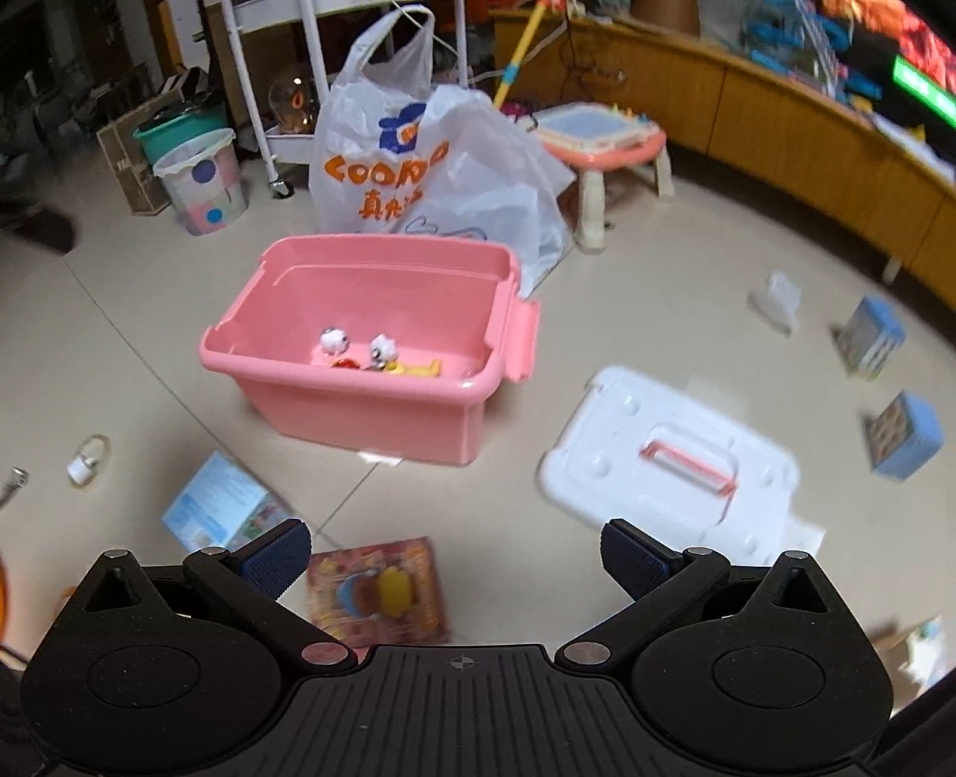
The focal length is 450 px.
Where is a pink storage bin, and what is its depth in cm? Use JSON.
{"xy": [335, 407], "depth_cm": 40.2}
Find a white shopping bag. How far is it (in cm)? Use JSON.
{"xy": [419, 168], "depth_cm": 50.6}
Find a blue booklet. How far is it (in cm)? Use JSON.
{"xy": [215, 508], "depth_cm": 36.8}
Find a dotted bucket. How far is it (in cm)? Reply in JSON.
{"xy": [201, 180], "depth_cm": 68.9}
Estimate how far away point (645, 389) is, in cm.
48.5
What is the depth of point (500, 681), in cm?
5.2
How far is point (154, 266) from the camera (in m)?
0.762
